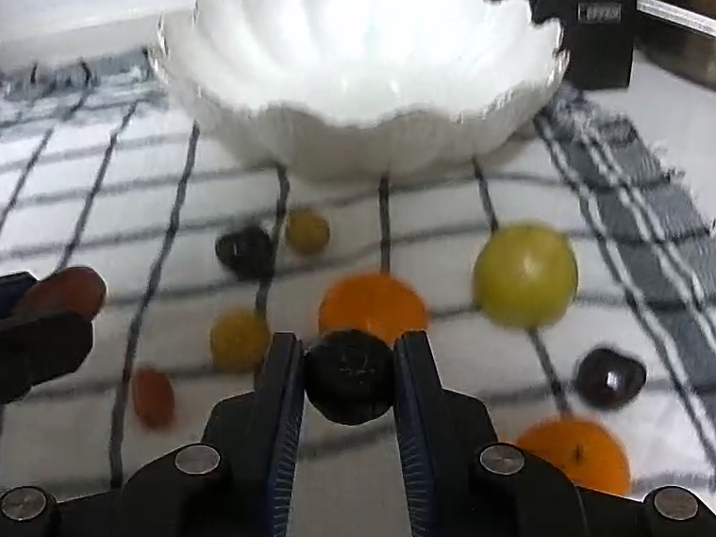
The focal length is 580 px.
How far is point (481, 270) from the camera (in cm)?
25.0
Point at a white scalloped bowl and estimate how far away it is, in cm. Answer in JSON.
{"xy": [359, 80], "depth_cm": 45.2}
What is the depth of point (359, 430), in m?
0.21
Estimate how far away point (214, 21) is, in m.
0.45
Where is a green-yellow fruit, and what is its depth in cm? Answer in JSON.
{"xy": [525, 276], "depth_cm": 23.5}
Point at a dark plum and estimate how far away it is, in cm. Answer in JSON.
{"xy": [609, 377], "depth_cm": 20.6}
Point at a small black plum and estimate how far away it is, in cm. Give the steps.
Pixel: (349, 377)
Edges: (349, 329), (349, 425)
Size in the image = 425 - 329 = 96 px
Actual size ≈ 2.1 cm
Distance = focal length · actual size / size in the image = 580 · 2.1 / 96 = 12.7 cm
